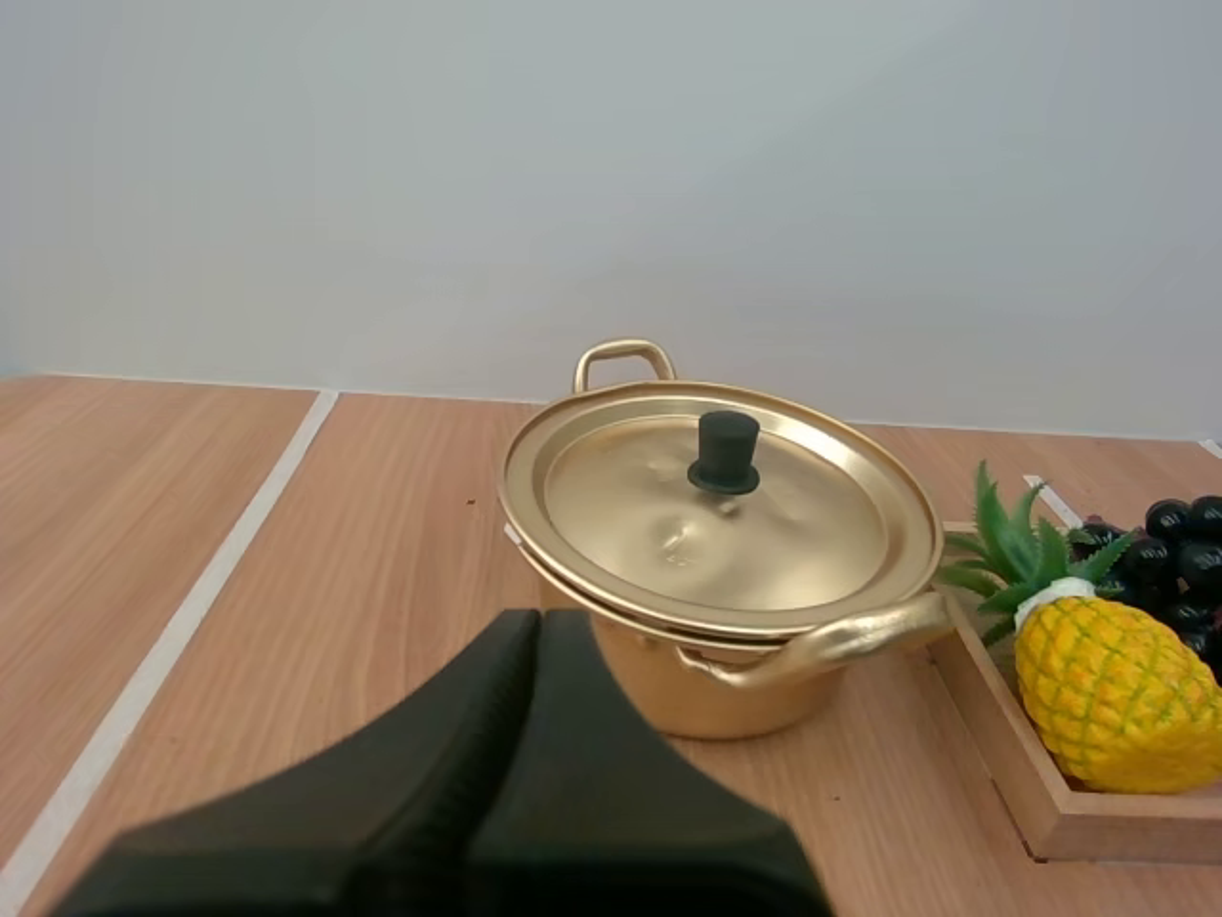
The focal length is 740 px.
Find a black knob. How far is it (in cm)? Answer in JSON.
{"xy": [724, 451], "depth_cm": 27.6}
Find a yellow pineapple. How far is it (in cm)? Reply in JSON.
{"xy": [1108, 669], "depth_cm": 23.9}
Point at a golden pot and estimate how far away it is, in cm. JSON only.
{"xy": [726, 574], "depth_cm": 24.7}
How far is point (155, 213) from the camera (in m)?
0.423
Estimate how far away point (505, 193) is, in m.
0.425
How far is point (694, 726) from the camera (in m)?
0.267
